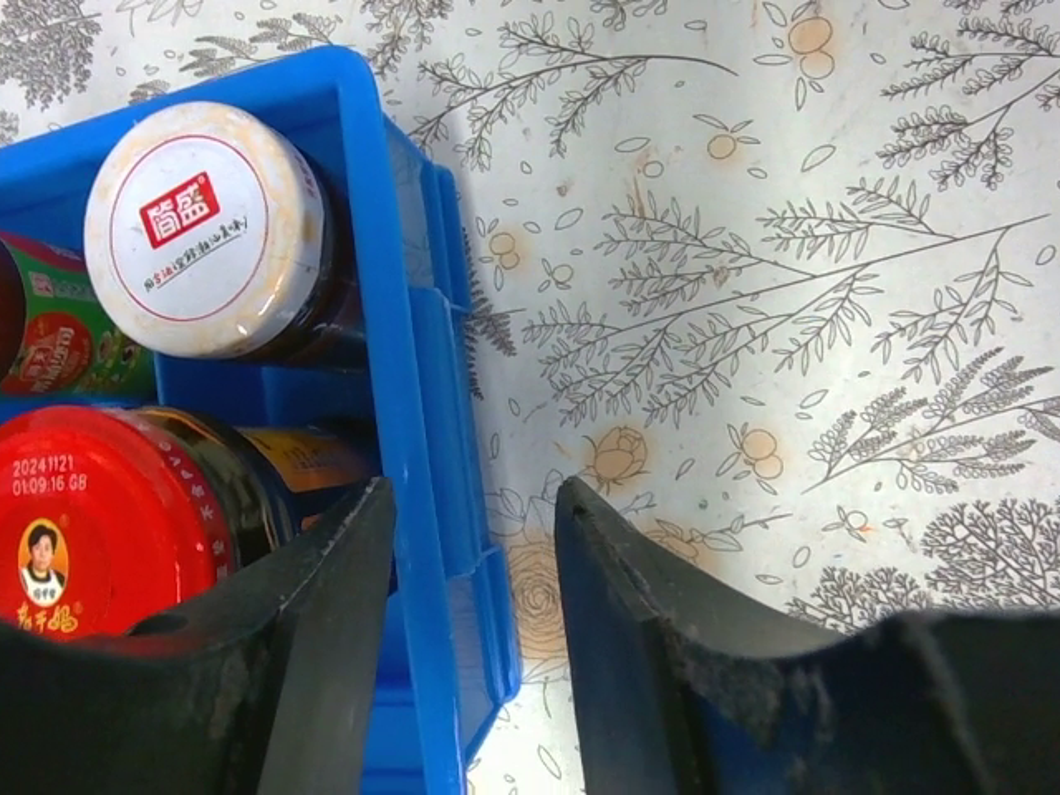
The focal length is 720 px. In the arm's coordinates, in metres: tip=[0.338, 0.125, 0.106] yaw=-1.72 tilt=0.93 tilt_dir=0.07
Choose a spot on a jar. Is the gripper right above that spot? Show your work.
Jar: at (217, 222)
Spot straight below the gripper: (559, 465)
Offset right in the picture ~ -0.061 m
Offset up in the picture ~ 0.062 m
Picture right, in the arm's axes = (cos(yaw), sin(yaw)) = (cos(-1.72), sin(-1.72)) = (-0.149, -0.989)
Picture up, in the arm's axes = (-sin(yaw), cos(yaw)) = (0.989, -0.149)
Move = offset right * picture right + offset up * picture up = -0.061 * (-0.149, -0.989) + 0.062 * (0.989, -0.149) = (0.070, 0.051) m
Target = tip + move = (0.338, 0.125) + (0.070, 0.051) = (0.408, 0.176) m
Distance to move = sqrt(0.070**2 + 0.051**2) = 0.087 m
Lined up (within 0.02 m)? 0.087 >= 0.02, so no
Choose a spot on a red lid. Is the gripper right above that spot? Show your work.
Red lid: at (80, 481)
Spot straight below the gripper: (559, 465)
Offset right in the picture ~ -0.062 m
Offset up in the picture ~ 0.005 m (measured parallel to the ground, though from here the point appears below the landing spot)
Picture right, in the arm's axes = (cos(yaw), sin(yaw)) = (cos(-1.72), sin(-1.72)) = (-0.149, -0.989)
Picture up, in the arm's axes = (-sin(yaw), cos(yaw)) = (0.989, -0.149)
Move = offset right * picture right + offset up * picture up = -0.062 * (-0.149, -0.989) + 0.005 * (0.989, -0.149) = (0.014, 0.061) m
Target = tip + move = (0.338, 0.125) + (0.014, 0.061) = (0.352, 0.186) m
Distance to move = sqrt(0.014**2 + 0.061**2) = 0.063 m
Lined up (within 0.02 m)? 0.063 >= 0.02, so no
